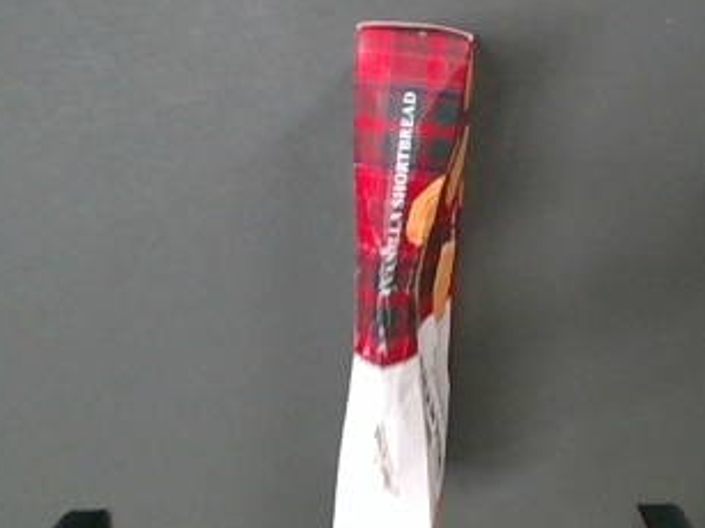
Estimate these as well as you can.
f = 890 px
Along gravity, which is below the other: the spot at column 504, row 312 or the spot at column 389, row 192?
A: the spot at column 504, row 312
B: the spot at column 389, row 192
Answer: A
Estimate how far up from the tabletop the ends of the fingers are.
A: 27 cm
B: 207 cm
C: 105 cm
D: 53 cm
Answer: A
